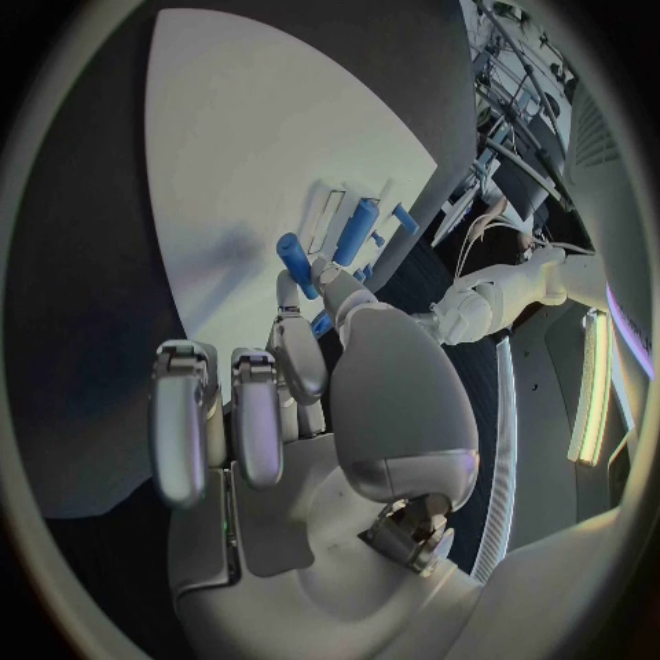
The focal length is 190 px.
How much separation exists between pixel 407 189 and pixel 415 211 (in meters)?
0.143

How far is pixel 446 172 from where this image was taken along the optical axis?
310 millimetres

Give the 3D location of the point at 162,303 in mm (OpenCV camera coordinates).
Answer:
(-110, -14, 97)

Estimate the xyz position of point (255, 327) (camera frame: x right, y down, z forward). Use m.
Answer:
(-0.084, -0.001, 0.215)

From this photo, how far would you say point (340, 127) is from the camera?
0.099 m

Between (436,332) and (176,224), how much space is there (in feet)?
1.326

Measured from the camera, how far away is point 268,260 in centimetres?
15.3

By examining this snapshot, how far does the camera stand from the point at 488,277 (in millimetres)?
291

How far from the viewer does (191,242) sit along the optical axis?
0.086 metres

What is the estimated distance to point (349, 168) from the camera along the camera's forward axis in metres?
0.137

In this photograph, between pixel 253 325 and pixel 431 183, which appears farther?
pixel 431 183

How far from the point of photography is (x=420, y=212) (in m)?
0.385

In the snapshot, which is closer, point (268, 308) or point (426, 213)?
point (268, 308)

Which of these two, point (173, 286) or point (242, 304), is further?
point (242, 304)

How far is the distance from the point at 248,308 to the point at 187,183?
0.399 ft

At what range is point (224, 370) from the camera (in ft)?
0.731
